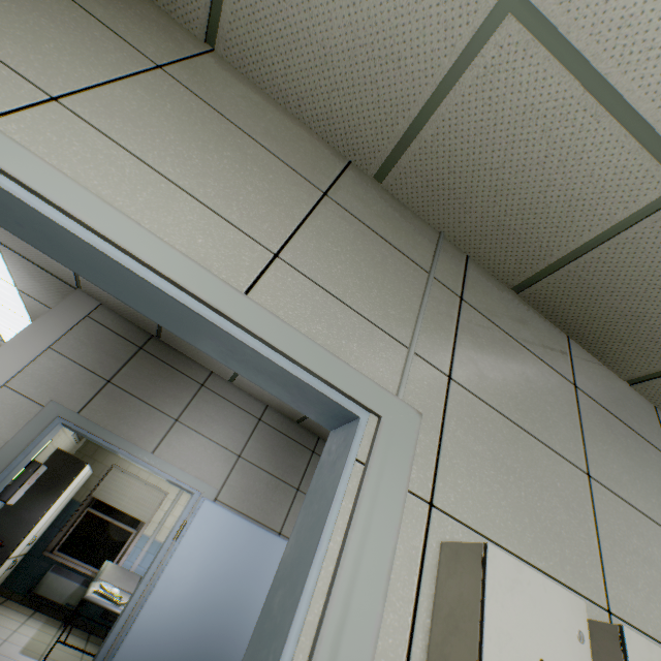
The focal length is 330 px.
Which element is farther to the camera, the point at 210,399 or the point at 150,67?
the point at 210,399

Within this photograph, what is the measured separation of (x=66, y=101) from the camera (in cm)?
104

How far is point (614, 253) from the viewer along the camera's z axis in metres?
1.58

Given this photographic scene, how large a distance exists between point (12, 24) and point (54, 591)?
27.7ft

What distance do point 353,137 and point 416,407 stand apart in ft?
4.31

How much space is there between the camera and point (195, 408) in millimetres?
3834

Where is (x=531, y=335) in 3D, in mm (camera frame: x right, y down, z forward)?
(1083, 25, 1782)

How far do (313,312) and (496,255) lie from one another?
1.21m

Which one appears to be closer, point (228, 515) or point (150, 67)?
point (150, 67)

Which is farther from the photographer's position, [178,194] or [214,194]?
[214,194]

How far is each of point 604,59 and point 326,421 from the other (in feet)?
5.22

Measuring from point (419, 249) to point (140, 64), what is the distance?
138 cm

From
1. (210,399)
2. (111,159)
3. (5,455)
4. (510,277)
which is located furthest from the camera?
(210,399)

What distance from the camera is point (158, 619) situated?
2820 mm

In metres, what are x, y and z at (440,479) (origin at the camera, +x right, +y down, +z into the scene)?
(0.35, 0.48, 1.06)

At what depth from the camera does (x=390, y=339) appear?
125cm

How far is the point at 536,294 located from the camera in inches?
73.7

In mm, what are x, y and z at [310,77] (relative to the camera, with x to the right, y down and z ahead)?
(-92, -1150, 1505)

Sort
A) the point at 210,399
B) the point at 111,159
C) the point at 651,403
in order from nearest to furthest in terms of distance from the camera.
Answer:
the point at 111,159
the point at 651,403
the point at 210,399

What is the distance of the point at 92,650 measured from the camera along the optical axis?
530cm

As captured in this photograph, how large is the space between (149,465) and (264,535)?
4.57 feet

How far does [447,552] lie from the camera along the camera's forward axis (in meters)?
0.92

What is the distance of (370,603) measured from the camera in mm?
780
